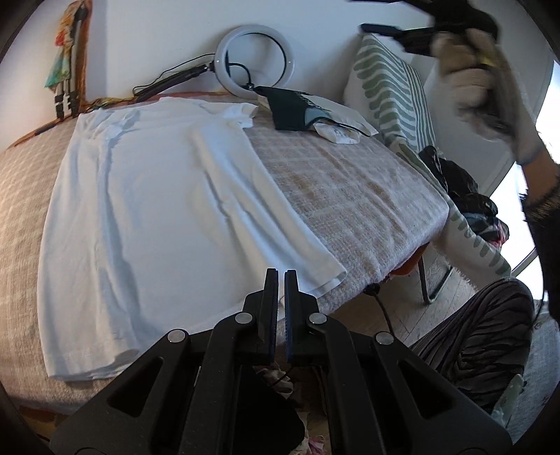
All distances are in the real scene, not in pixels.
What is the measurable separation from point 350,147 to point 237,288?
45.4 cm

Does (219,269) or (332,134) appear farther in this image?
(332,134)

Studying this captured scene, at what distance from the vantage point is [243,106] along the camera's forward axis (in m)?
0.415

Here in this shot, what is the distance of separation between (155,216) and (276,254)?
0.452 feet

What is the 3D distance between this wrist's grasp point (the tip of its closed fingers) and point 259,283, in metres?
0.061

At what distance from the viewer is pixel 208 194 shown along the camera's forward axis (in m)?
0.242

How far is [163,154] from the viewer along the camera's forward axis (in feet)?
0.906

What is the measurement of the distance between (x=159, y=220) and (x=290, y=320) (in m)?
0.186

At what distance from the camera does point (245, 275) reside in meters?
0.187

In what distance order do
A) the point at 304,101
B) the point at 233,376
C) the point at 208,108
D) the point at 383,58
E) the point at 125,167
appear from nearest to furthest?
1. the point at 233,376
2. the point at 125,167
3. the point at 208,108
4. the point at 304,101
5. the point at 383,58

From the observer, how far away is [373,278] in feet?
0.775

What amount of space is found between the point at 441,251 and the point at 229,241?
2.325ft

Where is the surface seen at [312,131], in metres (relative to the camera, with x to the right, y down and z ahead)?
(0.074, -0.215, 0.476)

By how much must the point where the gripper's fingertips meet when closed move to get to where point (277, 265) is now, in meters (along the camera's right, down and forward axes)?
(-0.004, 0.007, 0.070)

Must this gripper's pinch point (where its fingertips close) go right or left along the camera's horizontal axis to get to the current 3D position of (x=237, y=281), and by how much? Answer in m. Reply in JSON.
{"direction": "left", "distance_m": 0.039}

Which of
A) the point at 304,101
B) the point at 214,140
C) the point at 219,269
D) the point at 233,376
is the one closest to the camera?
the point at 233,376

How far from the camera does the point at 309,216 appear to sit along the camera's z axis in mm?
270

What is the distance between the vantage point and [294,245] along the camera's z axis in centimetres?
22.6

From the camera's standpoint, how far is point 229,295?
0.563 ft

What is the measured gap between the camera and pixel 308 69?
65.9cm

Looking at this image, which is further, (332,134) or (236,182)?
(332,134)

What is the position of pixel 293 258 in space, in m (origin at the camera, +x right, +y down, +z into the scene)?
(0.013, 0.037, 0.216)

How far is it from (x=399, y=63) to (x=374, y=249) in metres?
0.979

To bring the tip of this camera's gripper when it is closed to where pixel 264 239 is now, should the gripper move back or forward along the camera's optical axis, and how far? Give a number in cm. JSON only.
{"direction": "forward", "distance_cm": 8.9}

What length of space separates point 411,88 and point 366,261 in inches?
39.71

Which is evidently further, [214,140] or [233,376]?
[214,140]

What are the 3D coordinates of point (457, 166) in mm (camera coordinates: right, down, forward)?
(932, -292, 831)
